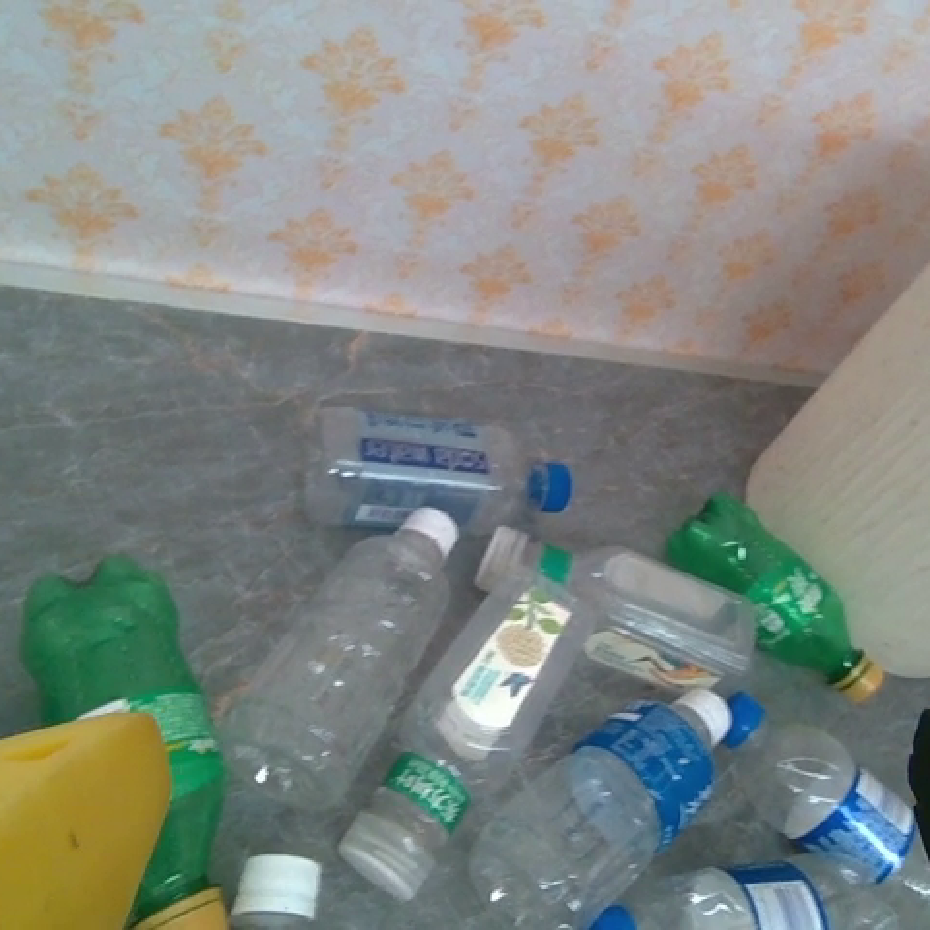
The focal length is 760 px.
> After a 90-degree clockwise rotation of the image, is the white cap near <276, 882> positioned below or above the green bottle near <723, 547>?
Above
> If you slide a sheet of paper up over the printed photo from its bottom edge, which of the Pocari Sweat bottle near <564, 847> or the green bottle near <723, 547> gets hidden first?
The Pocari Sweat bottle
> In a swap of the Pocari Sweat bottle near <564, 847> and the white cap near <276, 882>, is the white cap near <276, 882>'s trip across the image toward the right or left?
Right
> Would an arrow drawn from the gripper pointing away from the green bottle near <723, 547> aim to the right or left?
Left
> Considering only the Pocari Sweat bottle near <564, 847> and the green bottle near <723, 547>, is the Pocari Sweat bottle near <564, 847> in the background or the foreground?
The foreground
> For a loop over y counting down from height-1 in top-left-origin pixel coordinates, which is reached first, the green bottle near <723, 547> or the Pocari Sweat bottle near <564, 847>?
The Pocari Sweat bottle
